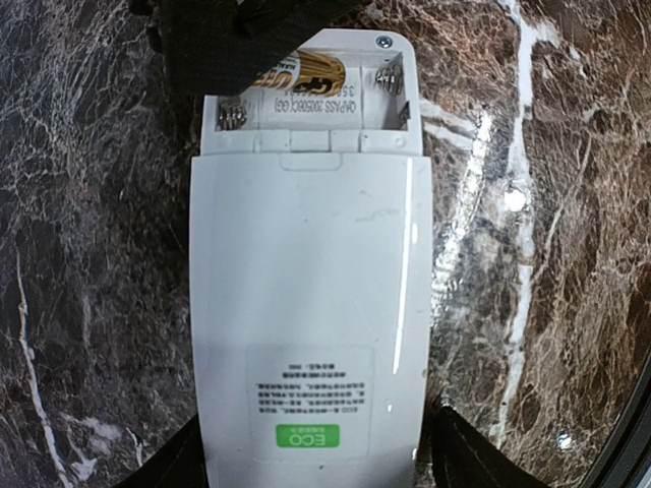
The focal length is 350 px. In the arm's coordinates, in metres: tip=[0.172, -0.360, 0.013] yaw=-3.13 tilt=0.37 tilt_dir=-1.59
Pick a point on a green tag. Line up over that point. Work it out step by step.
Green tag: pixel (299, 436)
Where the gripper would land: (325, 430)
Error right in the picture: about -0.006 m
Error up in the picture: about 0.011 m
Picture right, in the arm's axes = (cos(yaw), sin(yaw)) = (cos(-3.13), sin(-3.13)) = (-1.000, -0.012)
Picture up, in the arm's axes = (-sin(yaw), cos(yaw)) = (0.012, -1.000)
Move = error right * picture right + error up * picture up = -0.006 * (-1.000, -0.012) + 0.011 * (0.012, -1.000) = (0.006, -0.011) m
Target = tip + move = (0.172, -0.360) + (0.006, -0.011) = (0.178, -0.371) m
Distance to move = sqrt(0.006^2 + (-0.011)^2) = 0.013 m
Lined up before the move (within 0.02 m)? 0.013 < 0.02, so yes
